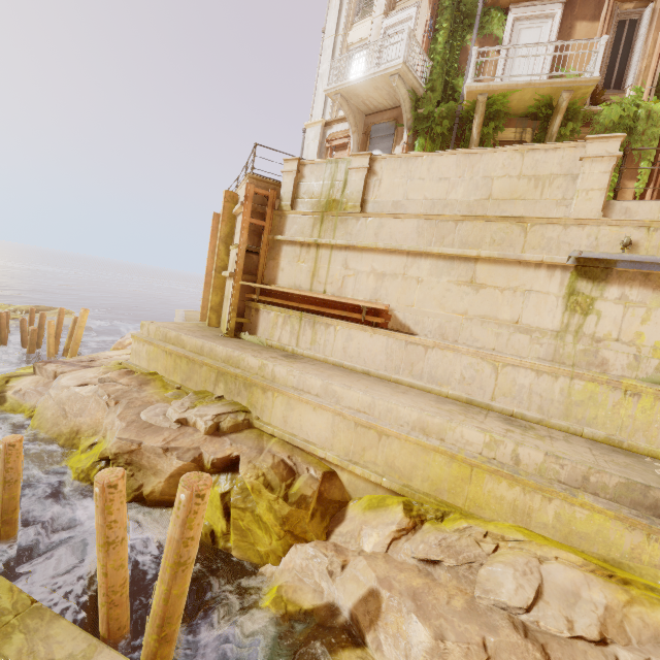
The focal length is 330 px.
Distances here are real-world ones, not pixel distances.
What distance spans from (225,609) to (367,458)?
3441 mm

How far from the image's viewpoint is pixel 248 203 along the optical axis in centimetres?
994

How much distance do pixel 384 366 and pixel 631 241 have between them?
5.41 m

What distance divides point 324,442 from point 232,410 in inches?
95.5

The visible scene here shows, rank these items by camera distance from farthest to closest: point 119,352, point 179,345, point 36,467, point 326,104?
point 326,104
point 119,352
point 179,345
point 36,467

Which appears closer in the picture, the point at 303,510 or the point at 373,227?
the point at 303,510

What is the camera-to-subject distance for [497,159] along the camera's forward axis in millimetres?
7332

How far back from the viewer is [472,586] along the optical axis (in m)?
4.57

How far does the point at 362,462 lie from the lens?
659cm

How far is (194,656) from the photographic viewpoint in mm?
4816

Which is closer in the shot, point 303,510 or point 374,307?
point 303,510

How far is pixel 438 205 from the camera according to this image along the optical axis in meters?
7.98

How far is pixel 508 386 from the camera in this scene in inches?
274

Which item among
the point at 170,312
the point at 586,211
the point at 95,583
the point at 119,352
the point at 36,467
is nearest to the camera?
the point at 95,583

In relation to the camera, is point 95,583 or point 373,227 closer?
point 95,583

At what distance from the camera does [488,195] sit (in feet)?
24.4

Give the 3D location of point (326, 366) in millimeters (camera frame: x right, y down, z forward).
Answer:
(-94, 953, 8586)

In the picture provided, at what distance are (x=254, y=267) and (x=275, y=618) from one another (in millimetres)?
8625

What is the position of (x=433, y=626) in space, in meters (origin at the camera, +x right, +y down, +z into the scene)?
(1.27, 3.63, 4.04)

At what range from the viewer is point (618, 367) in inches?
243

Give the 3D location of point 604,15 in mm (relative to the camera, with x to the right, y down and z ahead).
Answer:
(8732, -9977, 10484)

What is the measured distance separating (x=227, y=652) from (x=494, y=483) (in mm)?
4843

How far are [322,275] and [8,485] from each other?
25.0 ft
